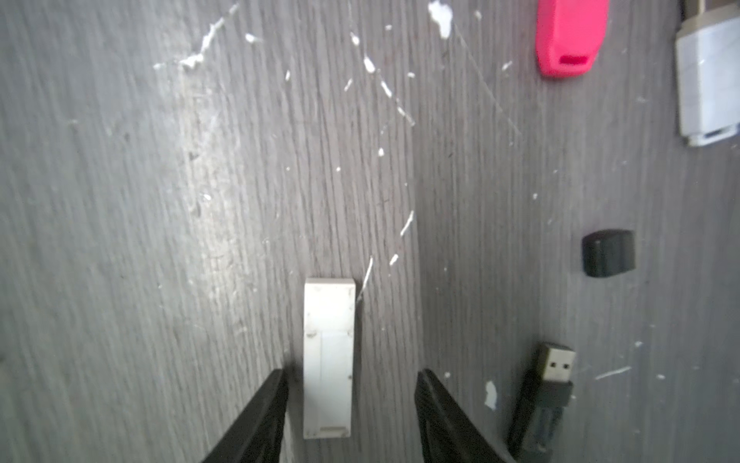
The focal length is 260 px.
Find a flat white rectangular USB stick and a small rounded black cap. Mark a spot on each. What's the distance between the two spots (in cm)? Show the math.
Flat white rectangular USB stick: pixel (329, 320), depth: about 8.9 cm
Small rounded black cap: pixel (608, 252), depth: about 9.6 cm
Offset across the image: about 10.6 cm
Depth offset = 9.6 - 8.9 = 0.7 cm
Straight-line distance = sqrt(offset across the image^2 + depth offset^2) = sqrt(10.6^2 + 0.7^2) = 10.6 cm
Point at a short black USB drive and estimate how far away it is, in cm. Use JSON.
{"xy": [545, 395], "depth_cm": 10.2}
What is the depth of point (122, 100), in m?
0.08
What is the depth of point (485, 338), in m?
0.10
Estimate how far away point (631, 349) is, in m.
0.11
